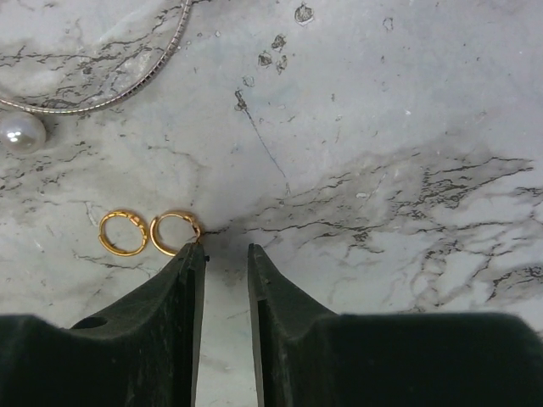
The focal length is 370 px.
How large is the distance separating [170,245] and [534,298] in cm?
15.8

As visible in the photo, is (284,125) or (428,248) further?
(428,248)

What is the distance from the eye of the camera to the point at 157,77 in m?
0.13

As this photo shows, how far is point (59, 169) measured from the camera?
0.14m

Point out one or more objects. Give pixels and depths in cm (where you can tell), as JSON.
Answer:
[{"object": "half-cropped pearl bangle", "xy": [20, 132]}, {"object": "marble table", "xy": [402, 127], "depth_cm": 13.9}]

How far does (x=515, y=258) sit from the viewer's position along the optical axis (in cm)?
16.0

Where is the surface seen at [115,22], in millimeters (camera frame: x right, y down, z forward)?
(-54, -63, 122)

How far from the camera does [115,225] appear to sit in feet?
0.49

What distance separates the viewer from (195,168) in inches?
5.57

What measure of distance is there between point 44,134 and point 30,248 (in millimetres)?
55

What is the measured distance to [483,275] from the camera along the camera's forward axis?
0.533 feet

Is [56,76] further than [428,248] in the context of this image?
No

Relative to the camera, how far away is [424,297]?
0.17 m

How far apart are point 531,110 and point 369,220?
0.07 m

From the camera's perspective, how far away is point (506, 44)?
130 millimetres

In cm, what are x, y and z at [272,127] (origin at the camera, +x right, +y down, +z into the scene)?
(0.0, -2.8, 13.7)

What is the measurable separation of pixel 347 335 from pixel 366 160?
0.385ft
